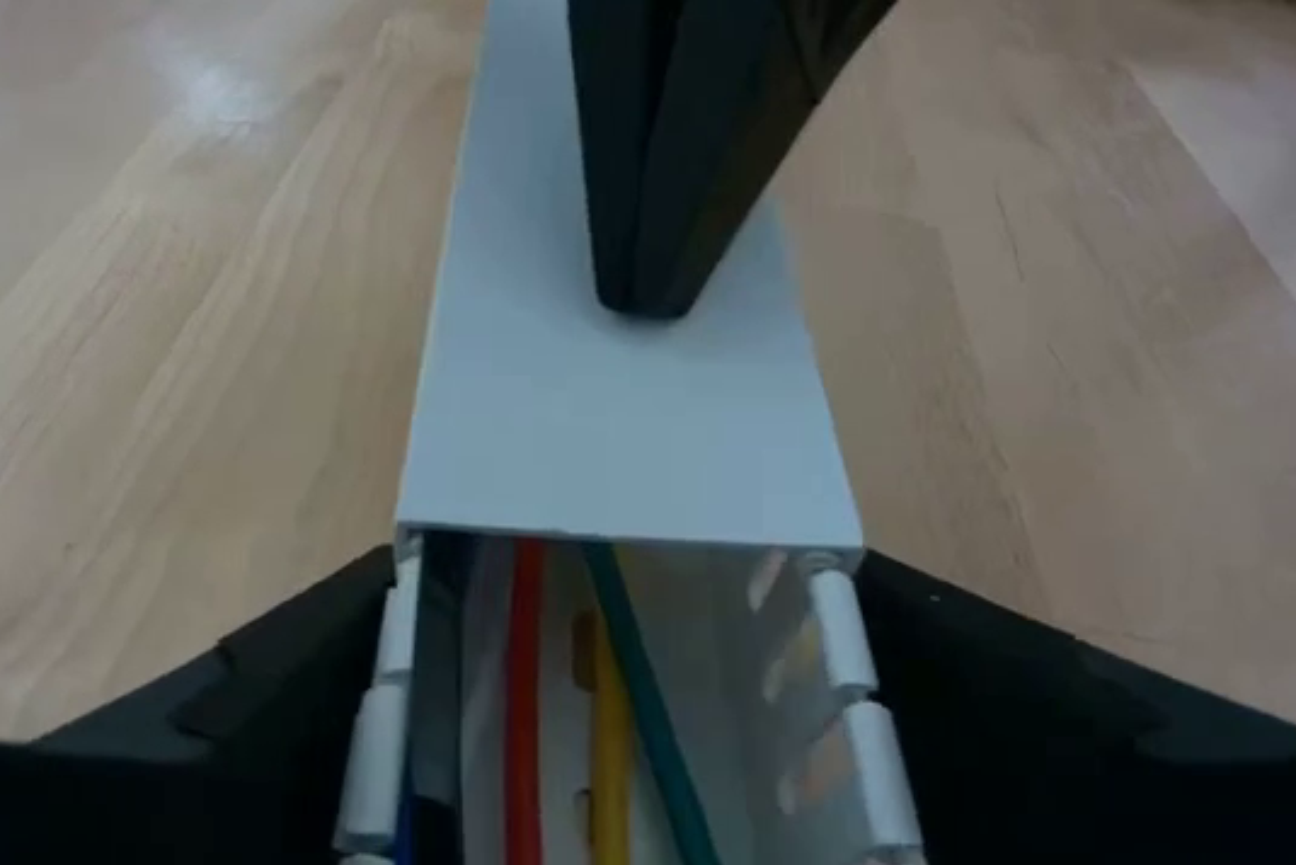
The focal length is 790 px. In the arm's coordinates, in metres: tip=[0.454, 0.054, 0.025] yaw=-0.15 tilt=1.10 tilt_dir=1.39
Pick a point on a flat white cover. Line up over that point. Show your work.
Flat white cover: at (623, 398)
Spot straight below the gripper: (630, 580)
Gap right in the picture ≈ -0.003 m
Gap up in the picture ≈ 0.006 m
Picture right, in the arm's axes = (cos(yaw), sin(yaw)) = (cos(-0.15), sin(-0.15)) = (0.989, -0.149)
Picture up, in the arm's axes = (-sin(yaw), cos(yaw)) = (0.149, 0.989)
Move = gap right · picture right + gap up · picture up = -0.003 · (0.989, -0.149) + 0.006 · (0.149, 0.989) = (-0.002, 0.006) m
Target = tip + move = (0.454, 0.054) + (-0.002, 0.006) = (0.452, 0.060) m
Distance to move = √((-0.002)² + 0.006²) = 0.006 m
Lined up already (within 0.02 m)? 0.006 < 0.02, so yes
